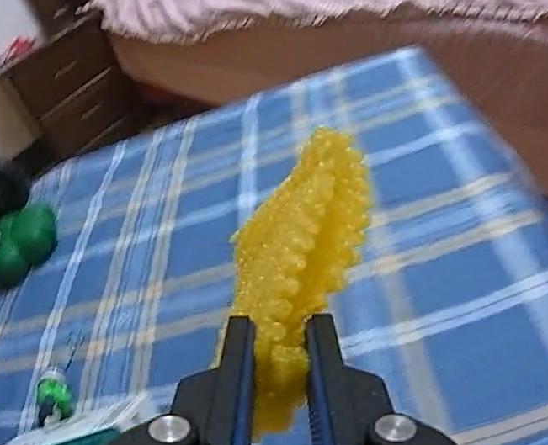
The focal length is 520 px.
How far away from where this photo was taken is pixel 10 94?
1828 mm

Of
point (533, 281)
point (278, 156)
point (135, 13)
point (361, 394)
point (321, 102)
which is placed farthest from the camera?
point (135, 13)

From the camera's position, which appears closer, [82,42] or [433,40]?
[433,40]

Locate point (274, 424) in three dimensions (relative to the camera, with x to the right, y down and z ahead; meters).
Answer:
(0.000, 0.050, 0.122)

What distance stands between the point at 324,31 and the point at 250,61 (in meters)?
0.308

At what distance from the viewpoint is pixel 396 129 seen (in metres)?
0.374

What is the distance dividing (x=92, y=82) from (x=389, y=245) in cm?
175.9

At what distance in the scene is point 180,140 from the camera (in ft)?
1.624

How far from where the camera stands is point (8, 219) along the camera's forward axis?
0.455 m

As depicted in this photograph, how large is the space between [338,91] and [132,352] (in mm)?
289

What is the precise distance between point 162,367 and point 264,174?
17.2 cm

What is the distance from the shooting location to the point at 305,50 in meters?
1.060

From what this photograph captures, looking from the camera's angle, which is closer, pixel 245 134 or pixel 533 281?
pixel 533 281

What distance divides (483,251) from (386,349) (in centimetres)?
7.6

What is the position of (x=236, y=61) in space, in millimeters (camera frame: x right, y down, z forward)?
(-98, -412, 1282)

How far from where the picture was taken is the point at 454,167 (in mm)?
318

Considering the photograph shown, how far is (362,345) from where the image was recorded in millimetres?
247

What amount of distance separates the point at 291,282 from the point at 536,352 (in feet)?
0.478

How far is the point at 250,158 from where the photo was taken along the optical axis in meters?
0.422

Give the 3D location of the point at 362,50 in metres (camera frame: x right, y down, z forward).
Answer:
(0.168, -0.326, 0.932)

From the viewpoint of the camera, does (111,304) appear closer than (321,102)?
Yes

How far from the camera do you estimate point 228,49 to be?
1.272 meters

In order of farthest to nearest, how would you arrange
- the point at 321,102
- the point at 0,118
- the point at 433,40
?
the point at 0,118 → the point at 433,40 → the point at 321,102
